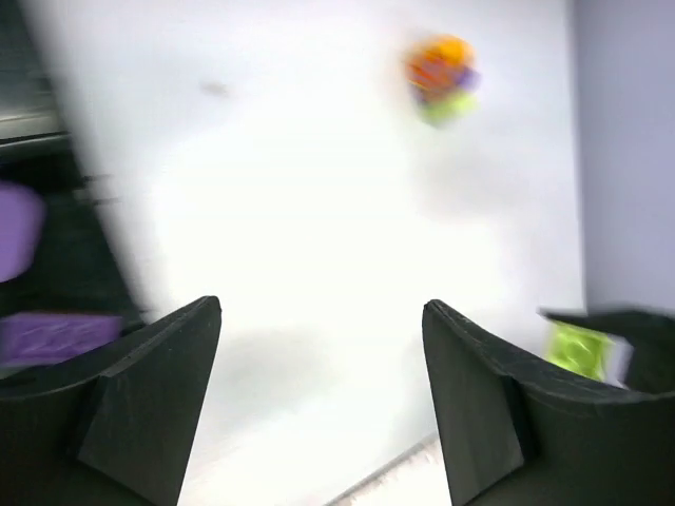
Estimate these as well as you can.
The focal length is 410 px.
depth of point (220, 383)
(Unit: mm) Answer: 373 mm.
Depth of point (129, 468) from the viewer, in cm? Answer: The camera is 8.5 cm from point (129, 468).
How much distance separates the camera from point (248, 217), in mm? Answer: Its depth is about 377 mm.
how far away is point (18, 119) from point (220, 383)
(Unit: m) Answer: That's roughly 0.254 m.
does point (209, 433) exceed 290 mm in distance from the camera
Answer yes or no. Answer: Yes
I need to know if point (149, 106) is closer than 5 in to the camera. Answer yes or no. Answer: No
